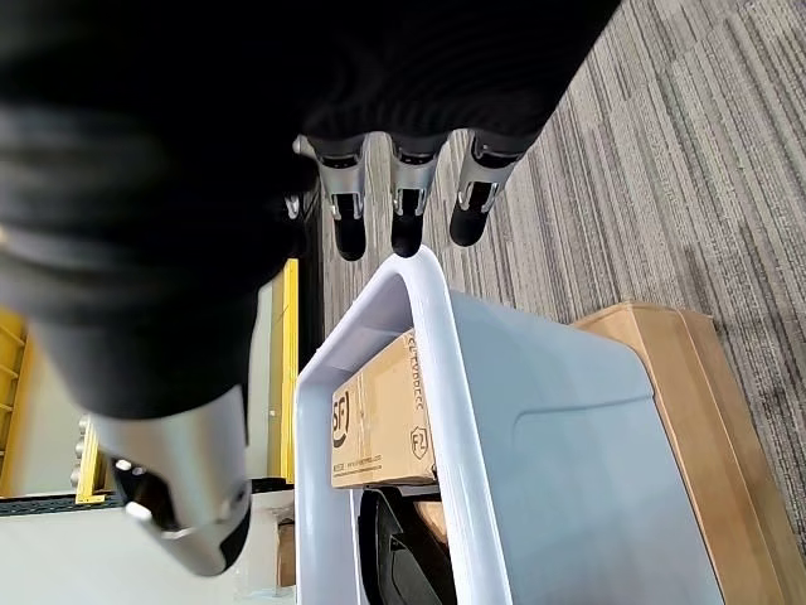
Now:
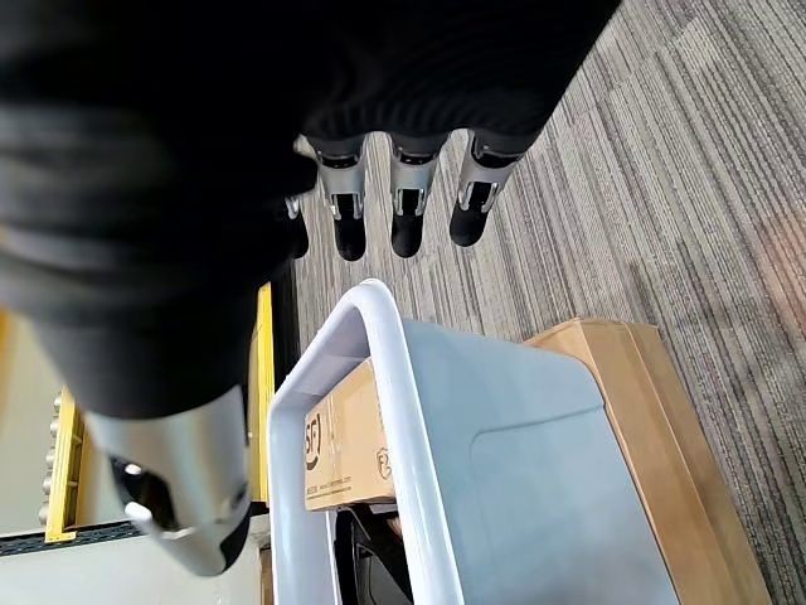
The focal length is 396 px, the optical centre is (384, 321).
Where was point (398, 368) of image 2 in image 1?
[443, 339]
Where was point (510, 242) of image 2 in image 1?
[552, 224]
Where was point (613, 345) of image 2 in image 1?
[666, 333]
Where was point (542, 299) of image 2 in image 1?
[583, 284]
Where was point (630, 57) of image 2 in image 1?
[696, 24]
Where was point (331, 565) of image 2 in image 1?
[354, 544]
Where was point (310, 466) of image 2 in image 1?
[337, 444]
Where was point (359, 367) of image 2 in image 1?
[394, 342]
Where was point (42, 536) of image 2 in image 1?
[72, 497]
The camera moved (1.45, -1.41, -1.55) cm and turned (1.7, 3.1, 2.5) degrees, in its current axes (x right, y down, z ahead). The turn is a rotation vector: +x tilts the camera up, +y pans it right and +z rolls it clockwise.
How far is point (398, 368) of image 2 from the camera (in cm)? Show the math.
Match in image 1: (443, 339)
Lens distortion: small
With the camera's turn undone = (443, 339) rotated by (-1.7, -3.1, -2.5) degrees = (422, 349)
Parallax in x = 422 - 398 = 24 px
Pixels from centre = 422 - 384 = 38 px
Depth = (focal length * move right - pixels from centre * move ahead) / parallax = (396 * 1.45 - 38 * (-1.55)) / 24 = (574.2 - (-58.9)) / 24 = 633.1 / 24 = 26.4 cm
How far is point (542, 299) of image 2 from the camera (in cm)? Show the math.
Match in image 1: (583, 284)
Lens distortion: small
With the camera's turn undone = (583, 284) rotated by (-1.7, -3.1, -2.5) degrees = (555, 289)
Parallax in x = 555 - 542 = 13 px
Pixels from centre = 555 - 384 = 171 px
Depth = (focal length * move right - pixels from centre * move ahead) / parallax = (396 * 1.45 - 171 * (-1.55)) / 13 = (574.2 - (-265.05)) / 13 = 839.25 / 13 = 64.6 cm
